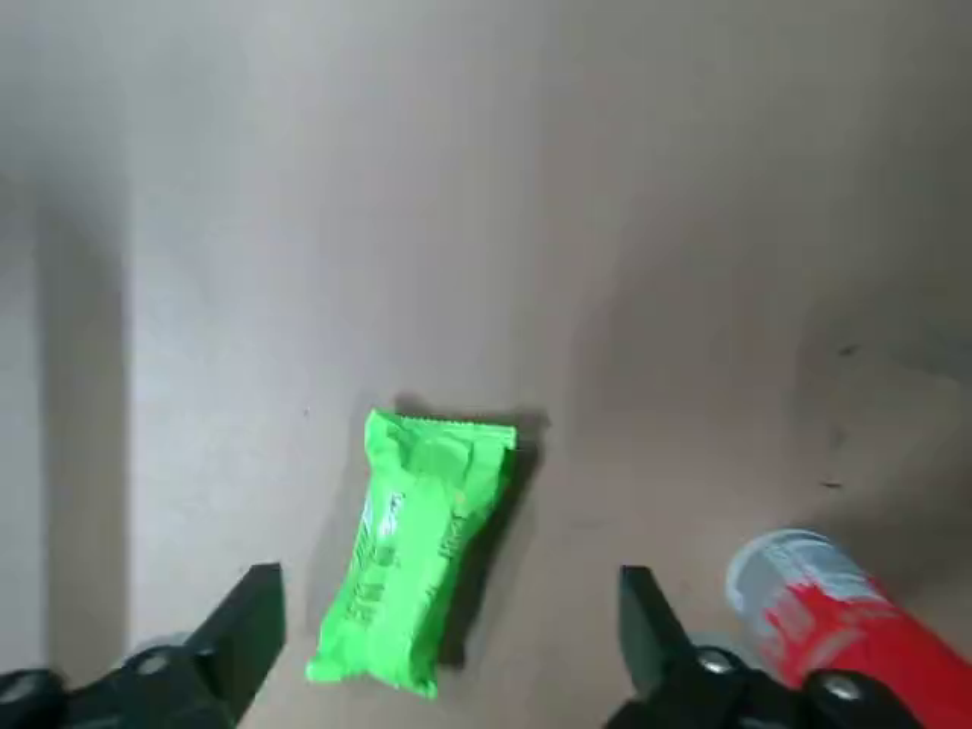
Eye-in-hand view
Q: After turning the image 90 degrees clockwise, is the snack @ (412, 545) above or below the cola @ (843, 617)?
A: Above
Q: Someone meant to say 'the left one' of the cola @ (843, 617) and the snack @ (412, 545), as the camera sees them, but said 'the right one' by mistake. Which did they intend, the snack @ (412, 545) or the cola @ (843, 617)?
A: The snack
